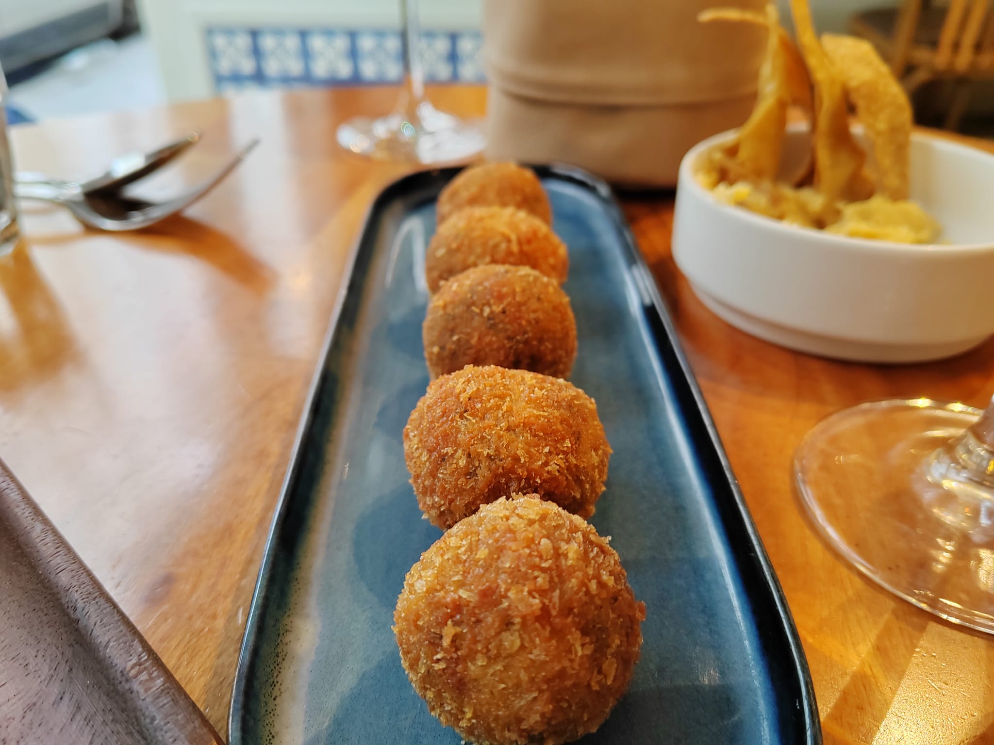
Side to side, the width of the fried crisp garnish at column 770, row 102 is about 19 millimetres.
A ruler laid along the wine glass base at column 413, row 137 would read about 77 millimetres.
The range from the camera to the wine glass base at column 413, row 137 is 495 millimetres.
